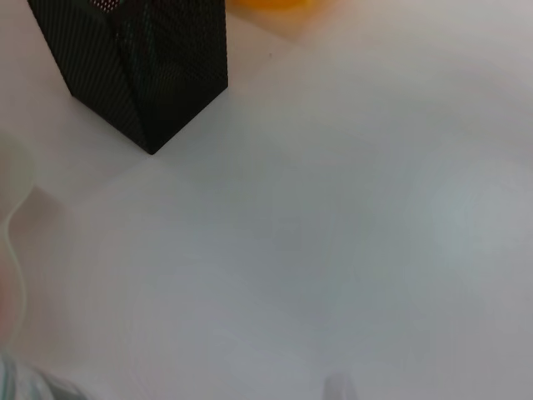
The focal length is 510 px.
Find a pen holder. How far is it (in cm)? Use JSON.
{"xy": [141, 57], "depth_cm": 23.9}
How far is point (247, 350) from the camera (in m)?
0.250
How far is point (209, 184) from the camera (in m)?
0.293
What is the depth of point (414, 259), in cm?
27.5
